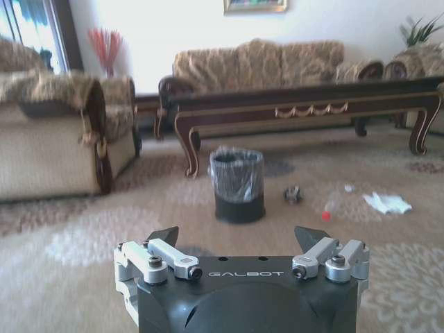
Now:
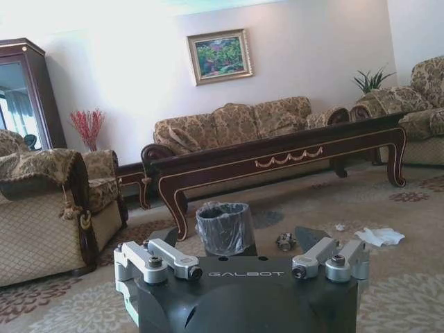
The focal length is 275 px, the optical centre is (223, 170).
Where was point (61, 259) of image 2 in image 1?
[78, 181]
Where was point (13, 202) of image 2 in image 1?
[33, 120]
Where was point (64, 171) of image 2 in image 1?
[83, 97]
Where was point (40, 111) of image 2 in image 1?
[56, 23]
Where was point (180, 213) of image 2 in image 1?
[193, 152]
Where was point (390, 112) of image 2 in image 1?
[431, 73]
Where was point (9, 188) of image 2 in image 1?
[29, 108]
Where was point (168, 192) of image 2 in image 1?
[184, 130]
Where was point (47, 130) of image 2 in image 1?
[63, 45]
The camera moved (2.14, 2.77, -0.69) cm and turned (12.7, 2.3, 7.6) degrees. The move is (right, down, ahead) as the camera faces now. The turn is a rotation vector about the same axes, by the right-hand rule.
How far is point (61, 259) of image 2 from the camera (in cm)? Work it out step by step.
Match in image 1: (78, 181)
Lens distortion: small
Corrected for the turn = (78, 181) rotated by (-12.7, -2.3, -7.6) degrees = (64, 266)
Parallax in y = 266 − 259 = 7 px, too small to triangulate
Estimated depth ≈ 137.0 cm
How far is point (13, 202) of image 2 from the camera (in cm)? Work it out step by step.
Match in image 1: (33, 120)
Lens distortion: small
Corrected for the turn = (33, 120) rotated by (-12.7, -2.3, -7.6) degrees = (16, 208)
Parallax in y = 208 − 202 = 6 px, too small to triangulate
Estimated depth ≈ 133.1 cm
